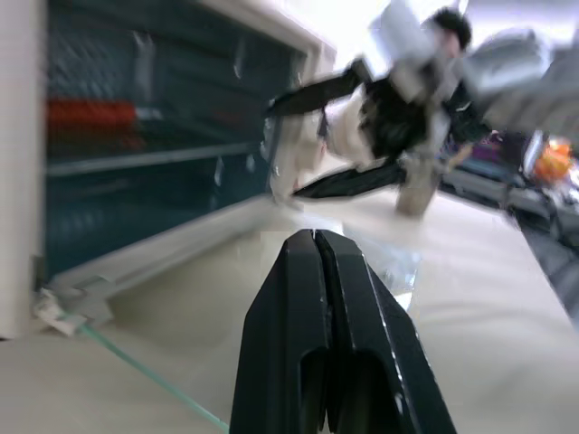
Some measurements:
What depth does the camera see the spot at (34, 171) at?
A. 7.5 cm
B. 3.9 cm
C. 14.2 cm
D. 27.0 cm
C
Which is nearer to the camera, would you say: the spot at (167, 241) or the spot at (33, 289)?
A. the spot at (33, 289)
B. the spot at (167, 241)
A
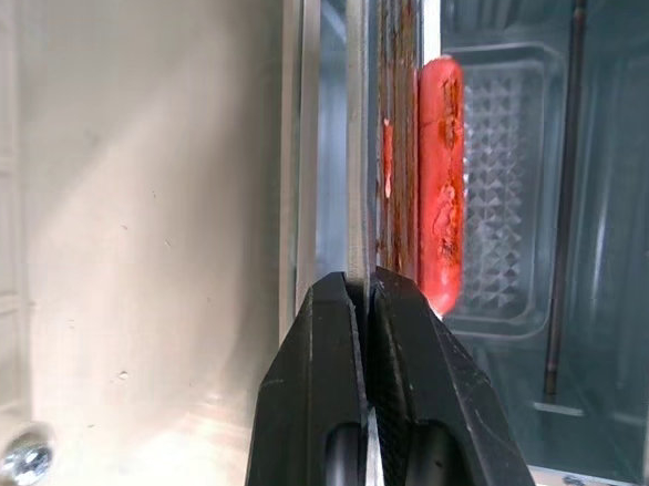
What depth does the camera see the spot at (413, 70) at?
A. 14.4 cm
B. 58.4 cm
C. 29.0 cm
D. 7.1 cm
A
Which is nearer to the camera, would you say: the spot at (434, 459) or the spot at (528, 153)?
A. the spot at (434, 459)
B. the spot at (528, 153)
A
